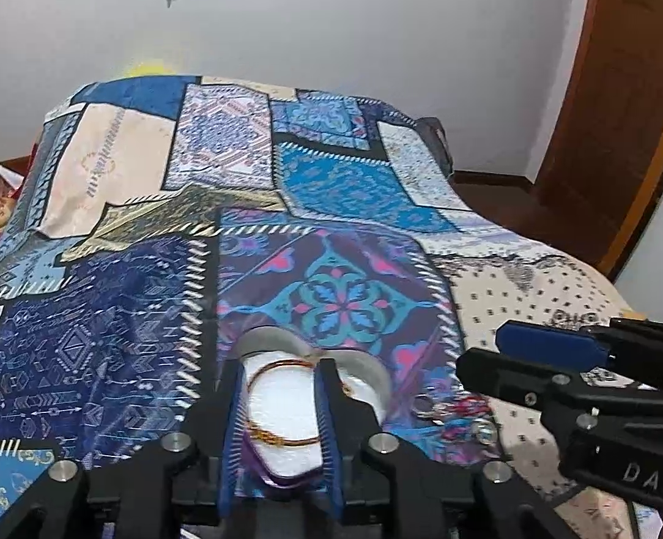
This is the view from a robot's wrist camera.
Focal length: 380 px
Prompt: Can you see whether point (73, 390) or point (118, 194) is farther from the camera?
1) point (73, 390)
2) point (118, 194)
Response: 2

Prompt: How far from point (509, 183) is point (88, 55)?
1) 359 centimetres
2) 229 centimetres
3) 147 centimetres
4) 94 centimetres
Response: 2

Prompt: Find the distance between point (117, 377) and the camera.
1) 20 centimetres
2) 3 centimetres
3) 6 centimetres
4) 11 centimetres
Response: 1

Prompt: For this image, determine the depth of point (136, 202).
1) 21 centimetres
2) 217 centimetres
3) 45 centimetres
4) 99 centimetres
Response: 3

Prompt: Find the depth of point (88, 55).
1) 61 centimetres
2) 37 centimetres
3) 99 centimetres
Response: 3

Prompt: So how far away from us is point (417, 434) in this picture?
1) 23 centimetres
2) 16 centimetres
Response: 1

